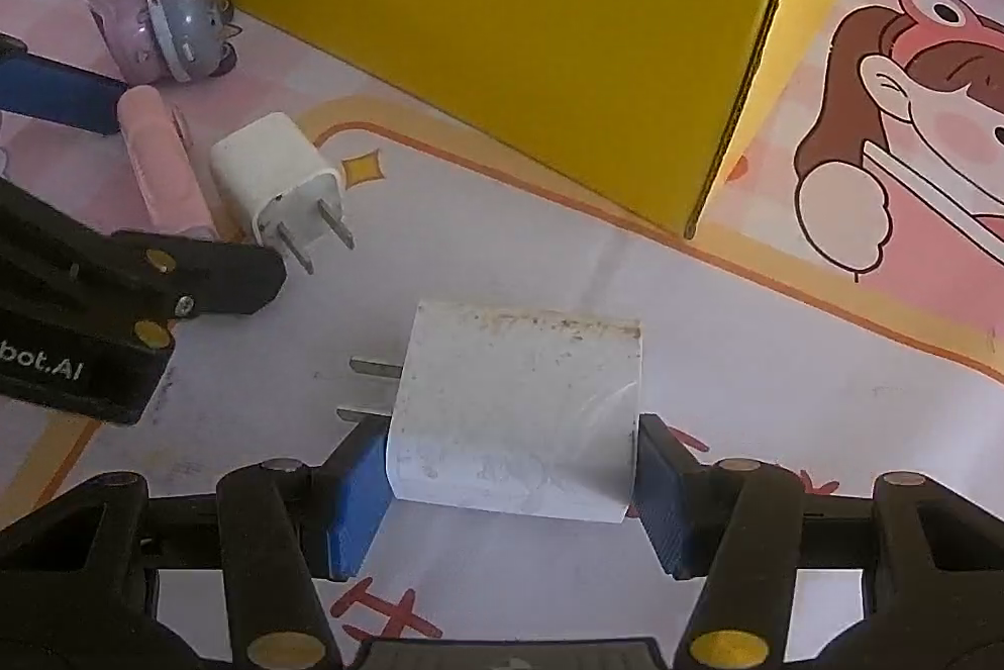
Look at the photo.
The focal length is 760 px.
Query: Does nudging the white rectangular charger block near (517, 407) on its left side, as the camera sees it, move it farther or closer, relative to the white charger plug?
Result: Farther.
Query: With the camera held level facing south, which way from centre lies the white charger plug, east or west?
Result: East.
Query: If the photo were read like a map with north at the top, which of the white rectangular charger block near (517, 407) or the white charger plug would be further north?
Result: The white charger plug.
